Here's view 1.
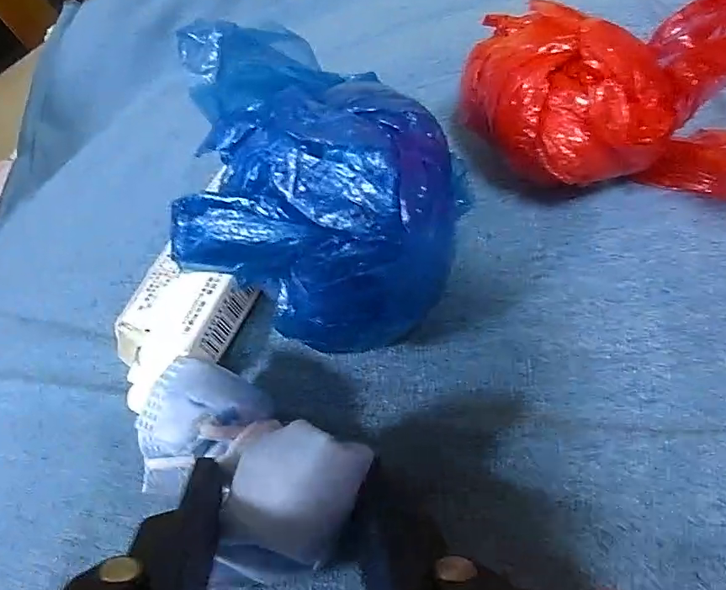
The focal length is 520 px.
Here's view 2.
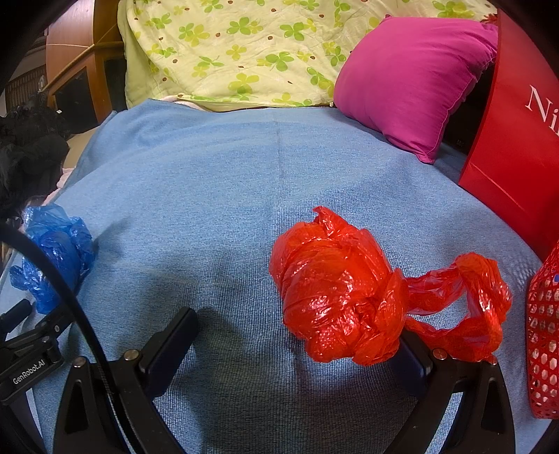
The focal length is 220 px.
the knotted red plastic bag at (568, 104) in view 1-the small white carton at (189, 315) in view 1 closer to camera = knotted red plastic bag
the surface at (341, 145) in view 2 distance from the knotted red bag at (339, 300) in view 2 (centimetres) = 25
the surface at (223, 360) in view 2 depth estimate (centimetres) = 9
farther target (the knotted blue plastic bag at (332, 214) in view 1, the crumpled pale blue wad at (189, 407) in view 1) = crumpled pale blue wad
